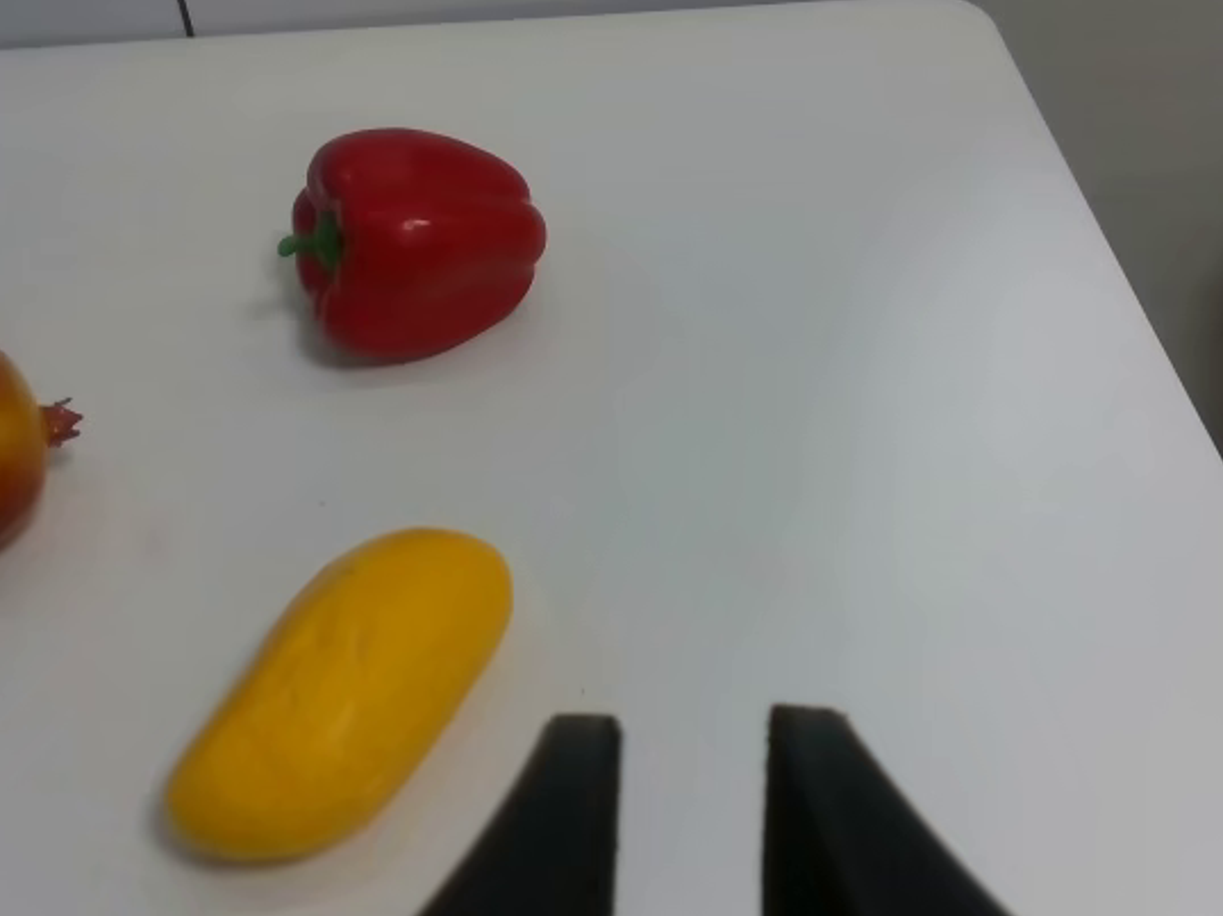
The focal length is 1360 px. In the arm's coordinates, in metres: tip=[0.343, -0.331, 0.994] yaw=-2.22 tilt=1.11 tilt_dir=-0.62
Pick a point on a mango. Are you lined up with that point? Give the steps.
Mango: at (344, 689)
Spot straight below the gripper: below the picture
Gap right in the picture ≈ -0.105 m
Gap up in the picture ≈ 0.151 m
Picture right, in the arm's axes = (cos(yaw), sin(yaw)) = (cos(-2.22), sin(-2.22)) = (-0.605, -0.797)
Picture up, in the arm's axes = (-sin(yaw), cos(yaw)) = (0.797, -0.605)
Move = gap right * picture right + gap up * picture up = -0.105 * (-0.605, -0.797) + 0.151 * (0.797, -0.605) = (0.184, -0.008) m
Target = tip + move = (0.343, -0.331) + (0.184, -0.008) = (0.527, -0.339) m
Length of the move = sqrt(0.184^2 + (-0.008)^2) = 0.184 m
Lined up (within 0.02 m)? 0.184 >= 0.02, so no
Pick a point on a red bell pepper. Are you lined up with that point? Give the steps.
Red bell pepper: at (419, 237)
Spot straight below the gripper: below the picture
Gap right in the picture ≈ -0.098 m
Gap up in the picture ≈ 0.326 m
Picture right, in the arm's axes = (cos(yaw), sin(yaw)) = (cos(-2.22), sin(-2.22)) = (-0.605, -0.797)
Picture up, in the arm's axes = (-sin(yaw), cos(yaw)) = (0.797, -0.605)
Move = gap right * picture right + gap up * picture up = -0.098 * (-0.605, -0.797) + 0.326 * (0.797, -0.605) = (0.319, -0.119) m
Target = tip + move = (0.343, -0.331) + (0.319, -0.119) = (0.662, -0.450) m
Length of the move = sqrt(0.319^2 + (-0.119)^2) = 0.340 m
Lined up (within 0.02 m)? 0.340 >= 0.02, so no
